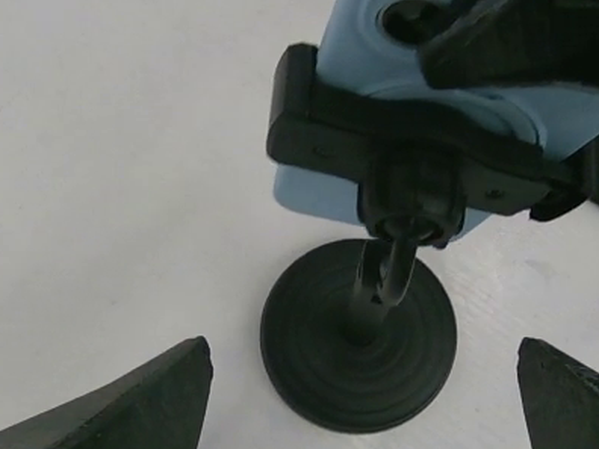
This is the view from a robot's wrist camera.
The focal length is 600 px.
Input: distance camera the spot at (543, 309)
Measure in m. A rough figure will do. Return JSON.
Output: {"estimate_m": 0.34}
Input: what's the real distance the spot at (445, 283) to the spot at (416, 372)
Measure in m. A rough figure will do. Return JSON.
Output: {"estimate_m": 0.06}
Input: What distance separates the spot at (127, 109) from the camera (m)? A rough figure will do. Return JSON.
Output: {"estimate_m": 0.40}
